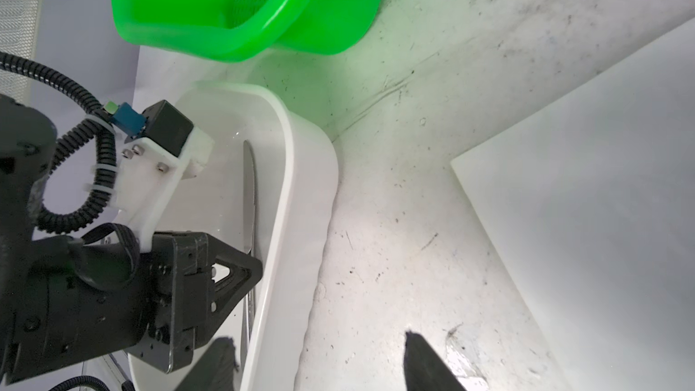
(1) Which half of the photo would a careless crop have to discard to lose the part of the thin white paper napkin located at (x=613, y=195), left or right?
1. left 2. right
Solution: 2. right
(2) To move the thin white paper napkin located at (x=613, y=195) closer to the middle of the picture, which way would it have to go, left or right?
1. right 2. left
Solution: 2. left
